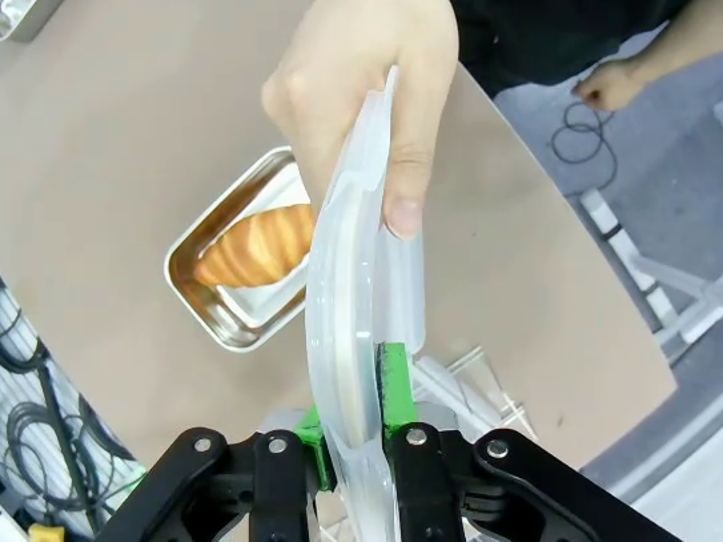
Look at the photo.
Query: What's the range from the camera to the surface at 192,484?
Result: That's 9.7 centimeters.
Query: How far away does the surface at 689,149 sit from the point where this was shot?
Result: Close to 125.5 centimeters.
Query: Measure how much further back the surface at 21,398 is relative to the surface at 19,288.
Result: Looks like 18.9 centimeters.
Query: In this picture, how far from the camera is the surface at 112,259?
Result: It's 51.5 centimeters away.
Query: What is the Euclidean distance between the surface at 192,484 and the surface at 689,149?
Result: roughly 163.4 centimeters
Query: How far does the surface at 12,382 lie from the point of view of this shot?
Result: Around 72.1 centimeters.
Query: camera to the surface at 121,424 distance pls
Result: Roughly 55.1 centimeters from the viewpoint.
